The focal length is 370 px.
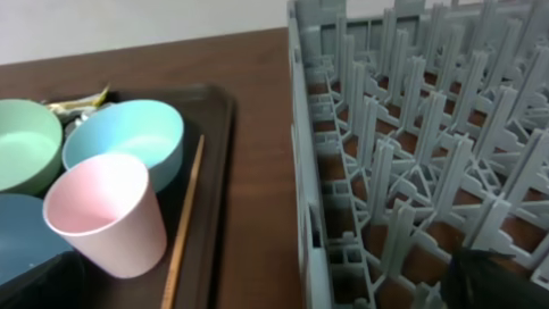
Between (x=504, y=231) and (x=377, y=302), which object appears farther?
(x=504, y=231)

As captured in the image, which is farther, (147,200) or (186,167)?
(186,167)

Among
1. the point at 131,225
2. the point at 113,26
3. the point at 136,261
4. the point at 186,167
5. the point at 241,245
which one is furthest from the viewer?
the point at 113,26

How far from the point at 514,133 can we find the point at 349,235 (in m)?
0.212

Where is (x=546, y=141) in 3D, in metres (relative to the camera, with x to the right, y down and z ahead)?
(0.180, -0.009, 0.251)

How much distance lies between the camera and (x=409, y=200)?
320 millimetres

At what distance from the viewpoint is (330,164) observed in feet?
1.196

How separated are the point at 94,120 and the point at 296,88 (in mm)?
223

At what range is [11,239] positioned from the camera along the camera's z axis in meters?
0.322

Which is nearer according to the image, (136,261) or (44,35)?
(136,261)

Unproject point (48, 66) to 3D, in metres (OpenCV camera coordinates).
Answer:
(-0.376, -0.146, 0.590)

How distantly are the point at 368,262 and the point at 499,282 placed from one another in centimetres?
21.6

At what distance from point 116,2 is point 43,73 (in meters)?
0.167

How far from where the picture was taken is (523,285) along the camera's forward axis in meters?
0.075

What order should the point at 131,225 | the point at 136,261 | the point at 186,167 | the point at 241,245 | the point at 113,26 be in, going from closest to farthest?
the point at 131,225 → the point at 136,261 → the point at 241,245 → the point at 186,167 → the point at 113,26

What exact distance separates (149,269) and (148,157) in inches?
5.45

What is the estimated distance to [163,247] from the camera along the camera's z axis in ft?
1.008

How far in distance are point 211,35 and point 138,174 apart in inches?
15.02

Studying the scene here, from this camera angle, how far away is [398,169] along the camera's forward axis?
35.0 cm

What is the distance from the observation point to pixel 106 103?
17.86 inches

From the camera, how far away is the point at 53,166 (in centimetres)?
36.8

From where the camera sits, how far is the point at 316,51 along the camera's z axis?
0.485 meters

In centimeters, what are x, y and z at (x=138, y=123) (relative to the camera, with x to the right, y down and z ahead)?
(-15.1, -3.5, 40.1)
